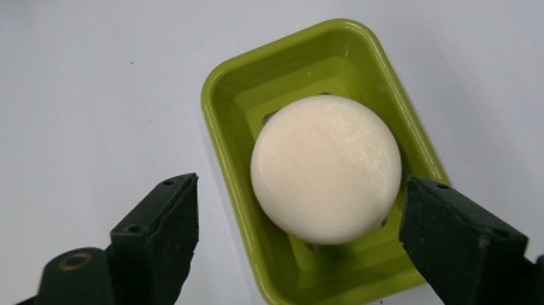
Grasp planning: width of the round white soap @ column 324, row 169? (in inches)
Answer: 2.4 inches.
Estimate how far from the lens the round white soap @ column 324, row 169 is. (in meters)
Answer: 0.125 meters.
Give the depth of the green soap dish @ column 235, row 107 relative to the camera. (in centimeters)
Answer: 16.9 centimeters.
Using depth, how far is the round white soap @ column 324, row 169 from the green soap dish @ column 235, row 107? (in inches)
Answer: 2.7 inches.
